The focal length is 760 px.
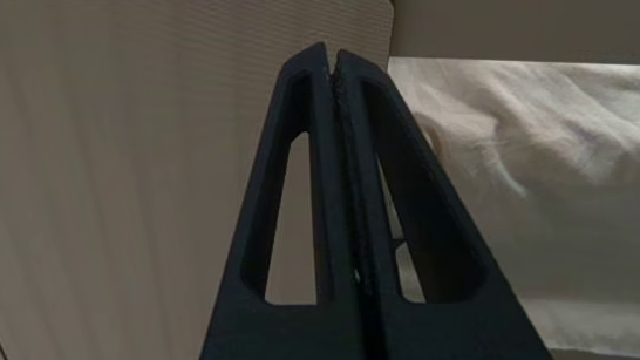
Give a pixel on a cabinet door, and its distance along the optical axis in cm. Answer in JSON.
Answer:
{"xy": [101, 191], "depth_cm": 67.9}

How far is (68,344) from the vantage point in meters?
0.890

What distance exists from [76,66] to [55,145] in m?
0.098

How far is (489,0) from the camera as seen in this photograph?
1.753 ft

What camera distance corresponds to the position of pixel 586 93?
2.820ft

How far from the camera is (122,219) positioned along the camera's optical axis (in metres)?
0.710

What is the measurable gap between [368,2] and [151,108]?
0.195m

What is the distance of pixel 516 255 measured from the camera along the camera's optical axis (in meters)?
0.879

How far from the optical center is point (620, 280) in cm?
89.7

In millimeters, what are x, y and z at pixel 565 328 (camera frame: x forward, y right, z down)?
(884, 269, 162)

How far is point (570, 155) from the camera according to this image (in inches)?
33.19

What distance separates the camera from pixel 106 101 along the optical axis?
592mm

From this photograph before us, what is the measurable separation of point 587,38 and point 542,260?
1.268ft

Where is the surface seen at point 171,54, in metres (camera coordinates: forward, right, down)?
(0.556, -0.111, -0.094)
